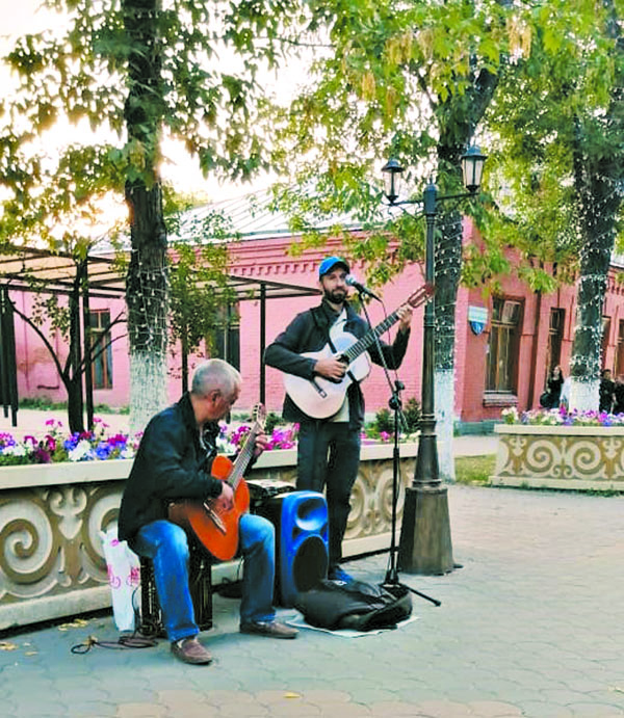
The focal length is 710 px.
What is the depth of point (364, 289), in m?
4.543
